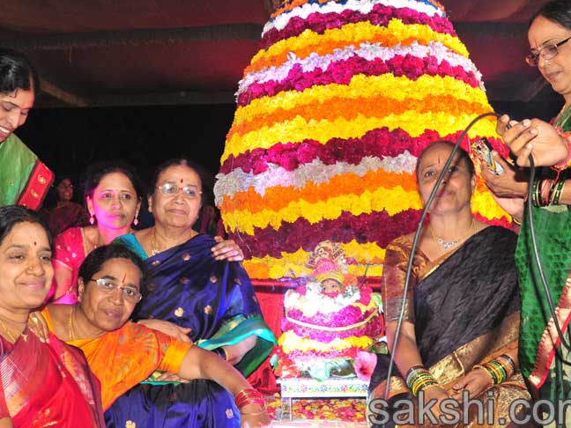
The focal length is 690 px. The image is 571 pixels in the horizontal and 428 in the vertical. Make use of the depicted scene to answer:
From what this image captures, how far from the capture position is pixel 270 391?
3458mm

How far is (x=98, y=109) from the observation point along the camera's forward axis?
9752mm

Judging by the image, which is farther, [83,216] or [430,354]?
[83,216]

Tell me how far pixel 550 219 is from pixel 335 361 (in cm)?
111

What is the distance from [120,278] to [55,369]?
1.96ft

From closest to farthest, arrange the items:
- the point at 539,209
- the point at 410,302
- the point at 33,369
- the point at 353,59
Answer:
the point at 33,369 < the point at 539,209 < the point at 410,302 < the point at 353,59

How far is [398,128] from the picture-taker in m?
3.88

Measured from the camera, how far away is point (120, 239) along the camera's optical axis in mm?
3127

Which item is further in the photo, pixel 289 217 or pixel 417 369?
pixel 289 217

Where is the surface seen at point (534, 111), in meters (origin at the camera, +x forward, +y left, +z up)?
(9.43, -3.31, 1.37)

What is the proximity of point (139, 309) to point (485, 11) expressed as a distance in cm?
555

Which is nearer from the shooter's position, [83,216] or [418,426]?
[418,426]

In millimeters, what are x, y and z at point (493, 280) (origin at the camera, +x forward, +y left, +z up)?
(2732, -805, -259)

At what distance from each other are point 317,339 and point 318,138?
1.39m

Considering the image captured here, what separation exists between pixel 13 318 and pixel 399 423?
1.41 metres

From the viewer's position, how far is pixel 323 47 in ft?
13.4

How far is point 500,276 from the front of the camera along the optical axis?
2.73m

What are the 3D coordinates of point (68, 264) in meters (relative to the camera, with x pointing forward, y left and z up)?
(3.16, 1.01, -0.24)

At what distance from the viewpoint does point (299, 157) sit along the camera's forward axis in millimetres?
4003

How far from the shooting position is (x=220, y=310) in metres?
2.94

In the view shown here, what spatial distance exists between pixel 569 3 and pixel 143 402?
2071 millimetres

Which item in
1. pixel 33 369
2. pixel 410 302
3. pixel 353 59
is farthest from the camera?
pixel 353 59

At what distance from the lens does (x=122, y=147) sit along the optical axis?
9641mm
